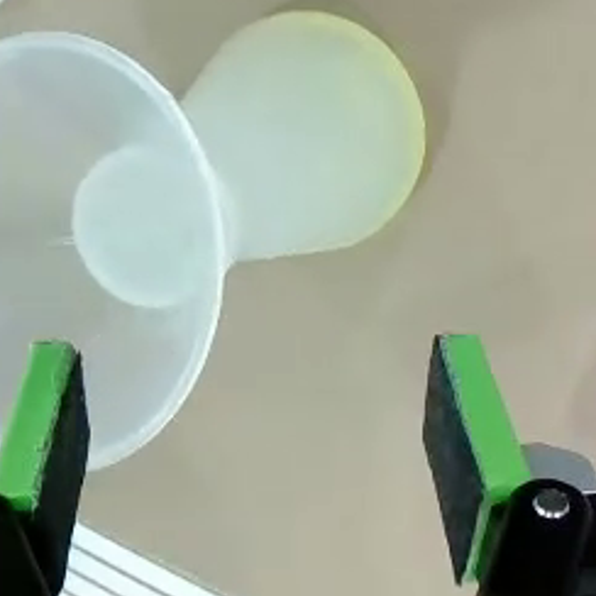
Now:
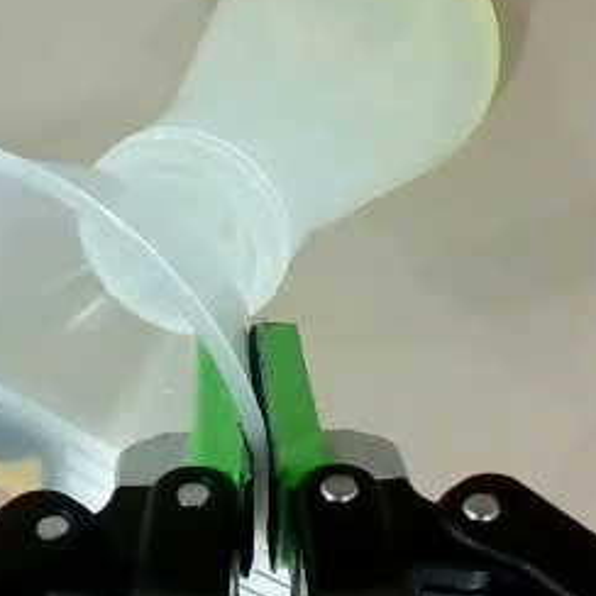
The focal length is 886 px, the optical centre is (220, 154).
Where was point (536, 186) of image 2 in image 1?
[465, 255]
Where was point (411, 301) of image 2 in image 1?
[360, 367]
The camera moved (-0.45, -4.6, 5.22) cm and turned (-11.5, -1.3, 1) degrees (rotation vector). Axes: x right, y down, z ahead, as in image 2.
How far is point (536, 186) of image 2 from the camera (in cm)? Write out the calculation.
Same point in image 1: (465, 255)
Lens distortion: too large to triangulate
Depth ≈ 32.4 cm
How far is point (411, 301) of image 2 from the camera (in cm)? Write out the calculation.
Same point in image 1: (360, 367)
Lens distortion: small
Without the rotation = (360, 367) rotated by (11.5, 1.3, -1) degrees = (379, 183)
Shift in y = 183 - 301 = -118 px
Pixels from centre = 183 - 154 = 29 px
Depth = (focal length · move down - pixels from centre · move ahead) / shift = (886 · (-4.6) - 29 · 5.22) / (-118) = (-4075.6 - 151.38) / (-118) = -4226.98 / (-118) = 35.8 cm
